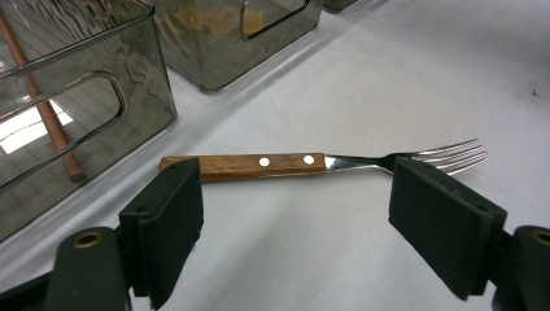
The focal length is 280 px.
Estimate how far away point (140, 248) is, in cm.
6.5
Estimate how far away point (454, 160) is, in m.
0.193
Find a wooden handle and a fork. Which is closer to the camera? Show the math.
Wooden handle: at (231, 167), depth ≈ 16.5 cm
Fork: at (455, 158), depth ≈ 19.2 cm
Comparison: 16.5 < 19.2
Answer: wooden handle
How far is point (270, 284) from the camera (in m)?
0.139
